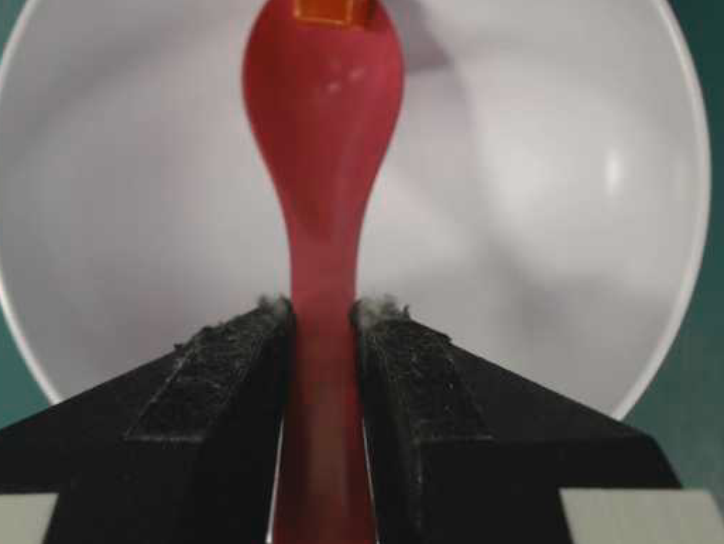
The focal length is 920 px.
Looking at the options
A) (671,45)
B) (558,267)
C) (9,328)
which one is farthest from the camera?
(9,328)

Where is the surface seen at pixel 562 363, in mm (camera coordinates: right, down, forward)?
(45, 21, 210)

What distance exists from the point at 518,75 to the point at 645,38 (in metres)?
0.038

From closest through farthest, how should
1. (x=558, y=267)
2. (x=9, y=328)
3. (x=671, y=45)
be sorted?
(x=671, y=45), (x=558, y=267), (x=9, y=328)

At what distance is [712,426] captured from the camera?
0.255 m

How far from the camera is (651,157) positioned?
19.5 cm

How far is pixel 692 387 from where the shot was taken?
0.833 ft

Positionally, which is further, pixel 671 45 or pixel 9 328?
pixel 9 328

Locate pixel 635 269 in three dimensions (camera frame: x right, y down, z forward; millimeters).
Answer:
(59, -1, 199)

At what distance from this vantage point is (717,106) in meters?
0.245

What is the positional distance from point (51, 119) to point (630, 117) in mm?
130

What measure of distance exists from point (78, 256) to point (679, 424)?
0.167 metres

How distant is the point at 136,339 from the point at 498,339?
0.092 m

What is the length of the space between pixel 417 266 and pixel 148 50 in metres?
0.088

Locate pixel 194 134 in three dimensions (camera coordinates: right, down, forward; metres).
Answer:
(-0.045, -0.036, 0.243)

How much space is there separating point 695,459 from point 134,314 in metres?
0.158

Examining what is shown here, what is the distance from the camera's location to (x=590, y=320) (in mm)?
207

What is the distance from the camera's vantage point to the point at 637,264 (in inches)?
7.82

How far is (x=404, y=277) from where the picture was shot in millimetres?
247

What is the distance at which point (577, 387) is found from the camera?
0.666 ft

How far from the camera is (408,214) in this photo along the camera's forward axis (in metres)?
0.247

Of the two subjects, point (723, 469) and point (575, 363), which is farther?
point (723, 469)
